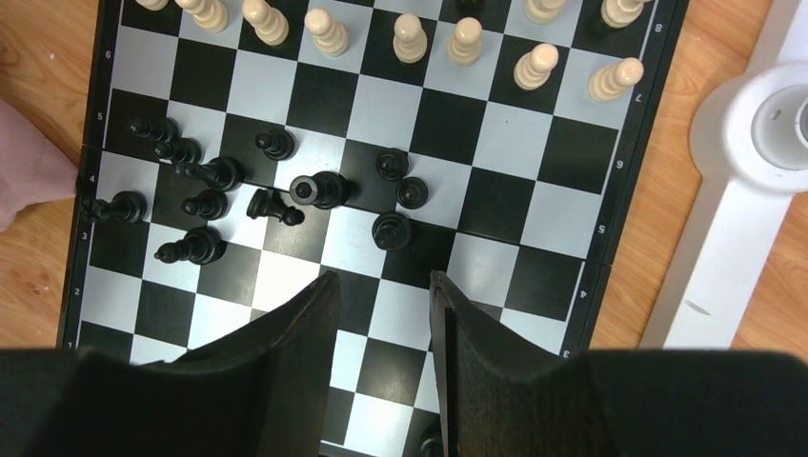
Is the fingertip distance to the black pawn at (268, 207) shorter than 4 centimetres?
No.
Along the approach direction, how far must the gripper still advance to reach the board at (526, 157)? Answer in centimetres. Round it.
Still 7 centimetres.
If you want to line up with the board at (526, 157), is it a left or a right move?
The answer is right.
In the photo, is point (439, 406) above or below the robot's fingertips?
In the photo, point (439, 406) is below the robot's fingertips.
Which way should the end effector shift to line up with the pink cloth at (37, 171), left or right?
Left, no doubt.
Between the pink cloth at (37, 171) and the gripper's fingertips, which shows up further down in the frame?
In the frame, the gripper's fingertips appear further down.
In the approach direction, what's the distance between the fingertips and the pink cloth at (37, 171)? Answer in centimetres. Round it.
7 centimetres or so.
